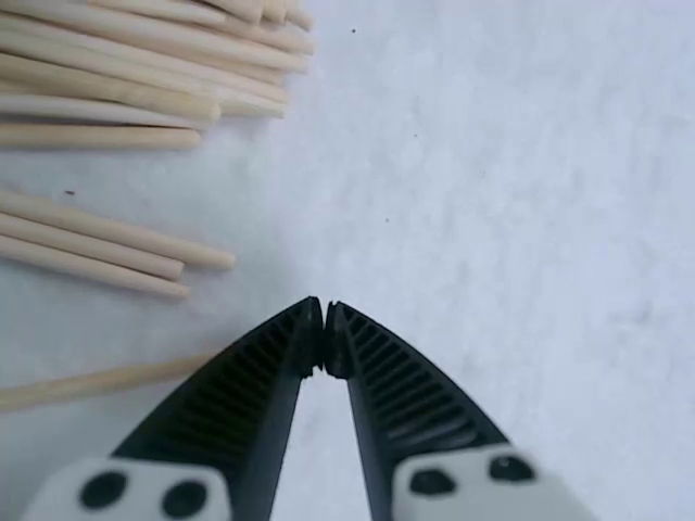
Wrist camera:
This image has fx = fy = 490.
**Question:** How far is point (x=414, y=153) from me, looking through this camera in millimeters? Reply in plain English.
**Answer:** The depth is 182 mm.

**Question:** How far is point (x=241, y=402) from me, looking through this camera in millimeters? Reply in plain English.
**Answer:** The depth is 96 mm.

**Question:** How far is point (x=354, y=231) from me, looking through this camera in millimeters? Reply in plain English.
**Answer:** The depth is 175 mm.

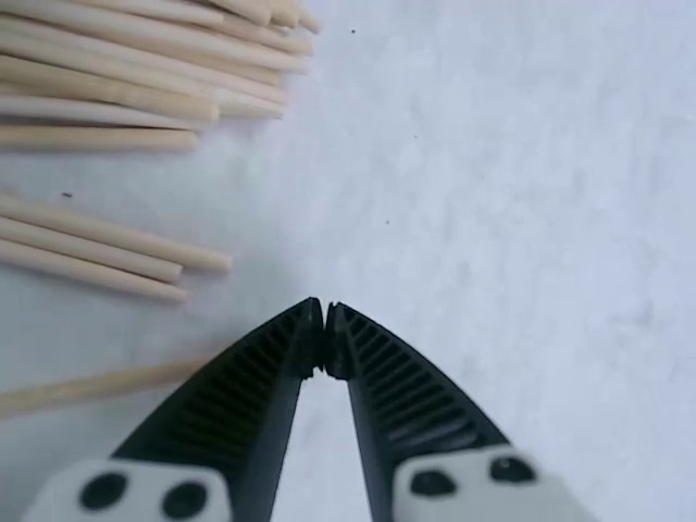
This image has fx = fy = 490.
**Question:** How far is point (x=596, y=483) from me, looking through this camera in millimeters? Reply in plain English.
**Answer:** The depth is 195 mm.

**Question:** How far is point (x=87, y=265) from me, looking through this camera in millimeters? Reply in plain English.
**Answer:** The depth is 144 mm.

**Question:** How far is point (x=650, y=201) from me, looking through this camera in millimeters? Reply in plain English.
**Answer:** The depth is 209 mm.

